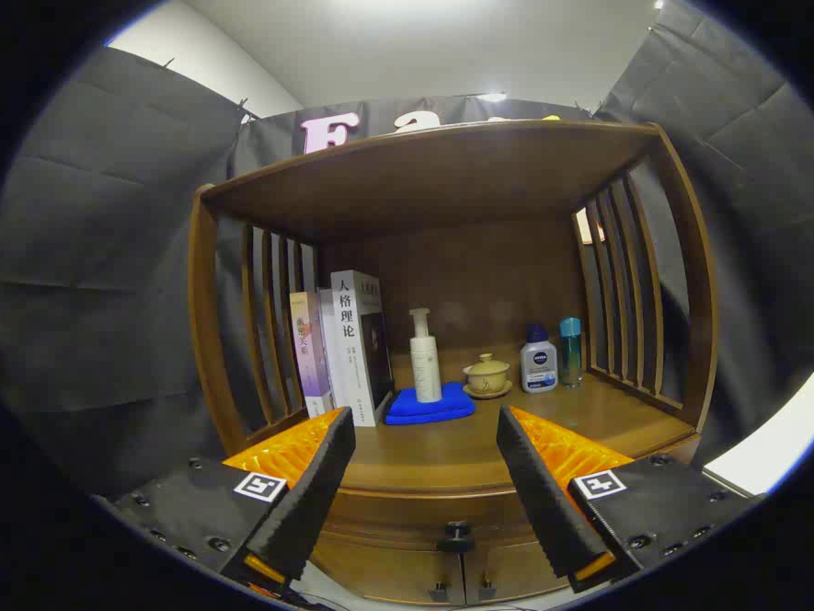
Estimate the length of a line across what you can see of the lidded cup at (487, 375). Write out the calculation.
Actual size ≈ 7.8 cm
Edges: (465, 377), (510, 374)
Size in pixels = √((510 − 465)² + (377 − 374)²) = 45 px
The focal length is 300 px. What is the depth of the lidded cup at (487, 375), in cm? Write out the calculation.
Distance = focal length × actual size ÷ size in pixels = 300 × 7.8 ÷ 45 = 52.0 cm
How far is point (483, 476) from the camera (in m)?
0.253
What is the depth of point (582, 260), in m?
0.552
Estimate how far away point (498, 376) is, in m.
0.487
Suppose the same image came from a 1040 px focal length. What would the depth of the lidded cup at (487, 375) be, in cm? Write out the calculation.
Distance = focal length × actual size ÷ size in pixels = 1040 × 7.8 ÷ 45 = 180.3 cm
